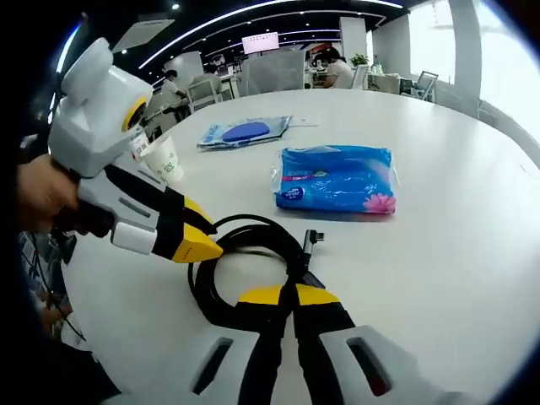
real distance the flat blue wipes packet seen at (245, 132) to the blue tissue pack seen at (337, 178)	27.8 cm
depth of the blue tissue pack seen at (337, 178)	19.6 cm
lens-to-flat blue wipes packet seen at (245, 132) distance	38.2 cm
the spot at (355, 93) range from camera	70.0 cm
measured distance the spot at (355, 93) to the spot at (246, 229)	87.0 cm
